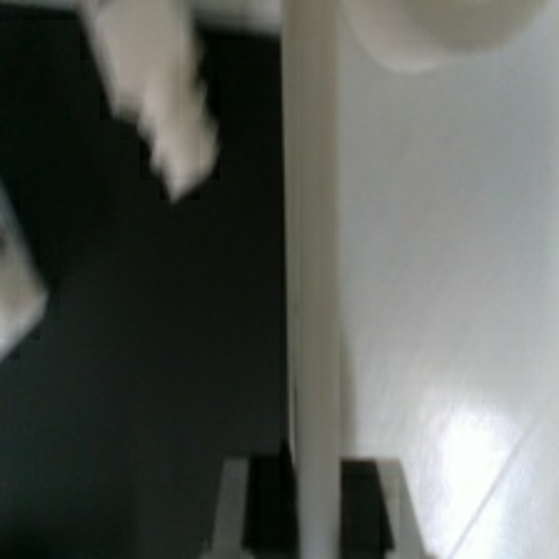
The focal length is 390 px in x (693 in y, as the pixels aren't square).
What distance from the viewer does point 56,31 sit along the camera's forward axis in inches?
7.04

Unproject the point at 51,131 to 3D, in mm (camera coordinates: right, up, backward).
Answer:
(-108, 38, -184)

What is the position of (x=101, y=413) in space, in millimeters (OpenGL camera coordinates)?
(-92, -39, -199)

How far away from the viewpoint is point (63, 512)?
203 mm

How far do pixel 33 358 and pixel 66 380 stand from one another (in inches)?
0.64

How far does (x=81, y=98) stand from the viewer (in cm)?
18.3

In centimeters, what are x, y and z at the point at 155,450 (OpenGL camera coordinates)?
(-6.5, -5.1, -20.2)

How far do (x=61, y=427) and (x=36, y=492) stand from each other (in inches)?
0.95

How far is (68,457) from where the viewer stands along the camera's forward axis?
0.200m

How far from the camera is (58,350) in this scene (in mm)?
194

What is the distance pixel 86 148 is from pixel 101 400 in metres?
0.070

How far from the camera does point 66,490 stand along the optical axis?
0.662 ft

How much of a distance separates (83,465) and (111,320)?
0.046 metres

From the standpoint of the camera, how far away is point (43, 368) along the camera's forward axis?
195 mm

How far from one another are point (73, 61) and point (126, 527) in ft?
0.434

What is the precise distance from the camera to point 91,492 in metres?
0.203

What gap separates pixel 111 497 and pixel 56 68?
12.1 cm

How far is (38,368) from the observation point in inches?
7.65
